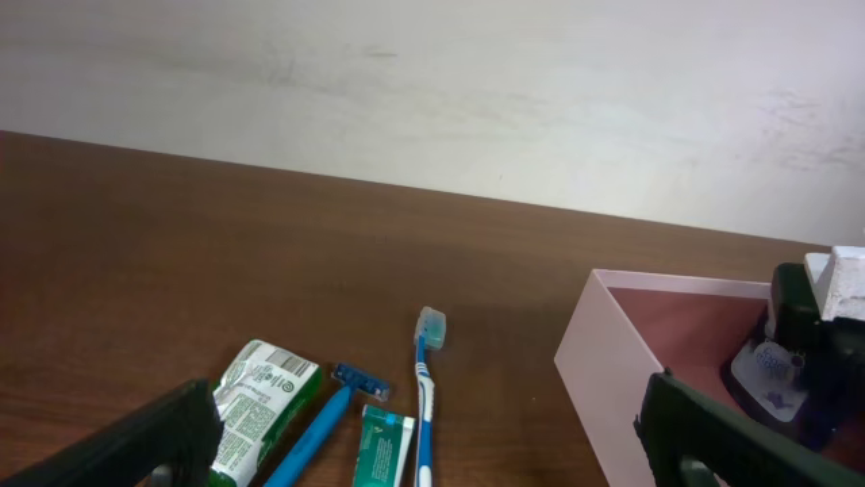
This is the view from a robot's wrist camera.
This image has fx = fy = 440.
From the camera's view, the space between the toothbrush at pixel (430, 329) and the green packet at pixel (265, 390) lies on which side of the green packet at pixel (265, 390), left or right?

right

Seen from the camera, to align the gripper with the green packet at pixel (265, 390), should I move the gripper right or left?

left

